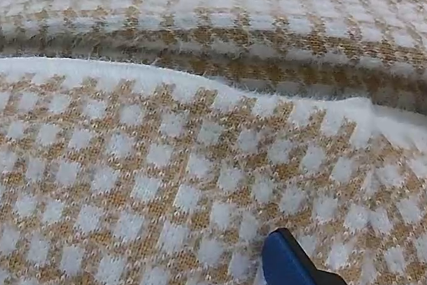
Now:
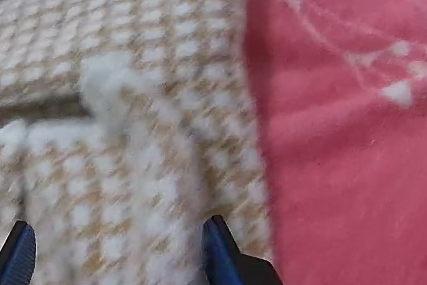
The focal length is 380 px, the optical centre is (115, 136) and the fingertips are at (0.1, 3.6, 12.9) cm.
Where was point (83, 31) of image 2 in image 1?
out of view
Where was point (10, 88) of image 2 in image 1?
[372, 46]
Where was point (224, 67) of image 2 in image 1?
out of view
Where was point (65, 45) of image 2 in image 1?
[419, 23]
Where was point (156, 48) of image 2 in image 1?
out of view
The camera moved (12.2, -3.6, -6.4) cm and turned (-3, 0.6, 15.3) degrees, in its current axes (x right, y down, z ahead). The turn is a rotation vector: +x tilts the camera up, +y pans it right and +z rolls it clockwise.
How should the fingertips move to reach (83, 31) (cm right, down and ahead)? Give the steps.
Match in image 1: out of view, so can't triangulate
Depth: about 16.7 cm
Right of the camera: about -1.5 cm
Down from the camera: about -4.8 cm
Offset = (right, down, depth) - fingertips = (-1.5, -4.8, 16.7) - (0.1, 3.6, 12.9) = (-1.6, -8.4, 3.8) cm
If I closed now, would that point be between the fingertips? no
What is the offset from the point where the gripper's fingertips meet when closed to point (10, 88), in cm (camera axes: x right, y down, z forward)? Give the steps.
Match in image 1: (372, 46)
Lens distortion: too large to triangulate
Depth: about 16.8 cm
Right of the camera: about -4.8 cm
Down from the camera: about -2.2 cm
Offset = (right, down, depth) - fingertips = (-4.8, -2.2, 16.8) - (0.1, 3.6, 12.9) = (-4.9, -5.8, 3.9) cm
If I closed now, would that point be between the fingertips? no
